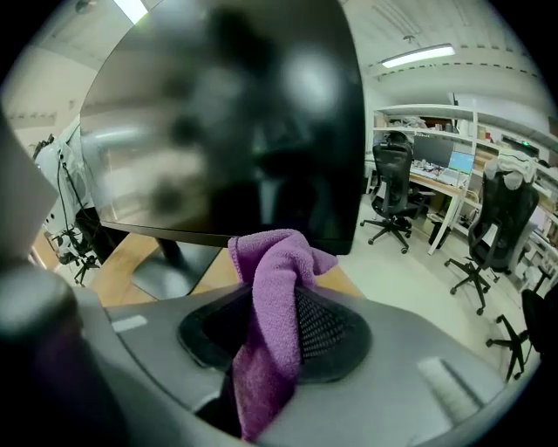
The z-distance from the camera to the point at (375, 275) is 91.8 cm.
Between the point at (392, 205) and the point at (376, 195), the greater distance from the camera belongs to the point at (376, 195).
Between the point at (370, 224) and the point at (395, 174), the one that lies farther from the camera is the point at (370, 224).
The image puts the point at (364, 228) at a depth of 148.2 cm.
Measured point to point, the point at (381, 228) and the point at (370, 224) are 14.3 cm apart.
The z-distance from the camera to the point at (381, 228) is 143.9 cm.
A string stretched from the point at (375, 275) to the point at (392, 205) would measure 60.8 cm.
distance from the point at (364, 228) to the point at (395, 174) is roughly 81.8 cm
